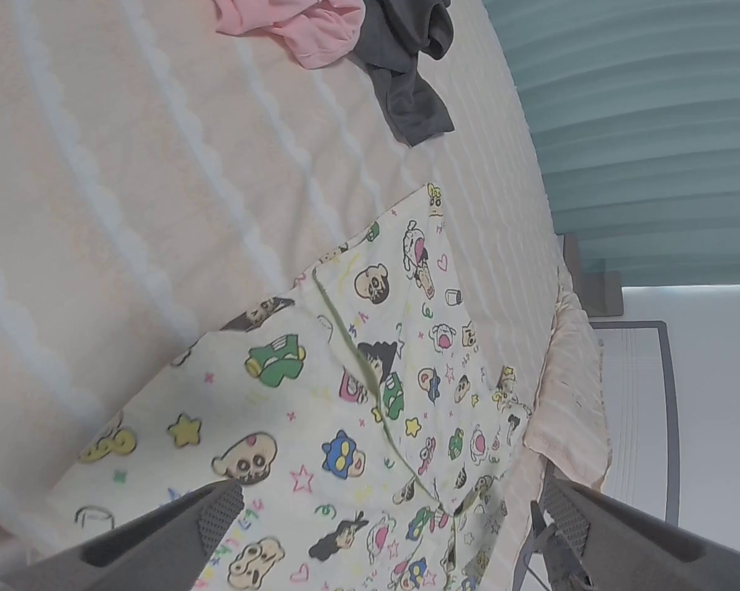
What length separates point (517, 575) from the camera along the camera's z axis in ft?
2.192

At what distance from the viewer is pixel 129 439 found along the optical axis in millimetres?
146

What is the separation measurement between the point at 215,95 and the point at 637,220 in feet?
5.779

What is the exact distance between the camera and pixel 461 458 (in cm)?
42.9

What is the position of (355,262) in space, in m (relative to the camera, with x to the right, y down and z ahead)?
(-0.013, -0.030, 0.289)

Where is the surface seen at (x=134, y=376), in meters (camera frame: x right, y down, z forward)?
(-0.137, 0.043, 0.158)

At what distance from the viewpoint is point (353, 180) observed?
30.7cm

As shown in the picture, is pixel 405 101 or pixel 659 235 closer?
pixel 405 101

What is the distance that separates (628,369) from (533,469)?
2.223 ft

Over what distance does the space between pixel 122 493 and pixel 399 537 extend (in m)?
0.300

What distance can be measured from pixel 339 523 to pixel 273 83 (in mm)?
388

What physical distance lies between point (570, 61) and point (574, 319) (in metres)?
1.039

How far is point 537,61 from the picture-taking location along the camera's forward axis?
1.064 metres

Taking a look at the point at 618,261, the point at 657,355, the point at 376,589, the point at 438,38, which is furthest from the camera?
the point at 618,261

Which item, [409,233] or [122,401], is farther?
[409,233]

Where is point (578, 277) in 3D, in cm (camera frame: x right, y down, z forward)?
(108.6, -11.8, 148.7)

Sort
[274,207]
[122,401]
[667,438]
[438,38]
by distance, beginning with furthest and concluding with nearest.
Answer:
[667,438] → [438,38] → [274,207] → [122,401]

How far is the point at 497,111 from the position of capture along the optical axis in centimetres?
73.7

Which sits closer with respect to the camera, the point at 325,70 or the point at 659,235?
the point at 325,70

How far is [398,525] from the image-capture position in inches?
12.06

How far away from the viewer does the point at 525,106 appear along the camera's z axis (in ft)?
3.965

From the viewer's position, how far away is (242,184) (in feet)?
0.733

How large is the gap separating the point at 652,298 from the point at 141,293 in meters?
1.934
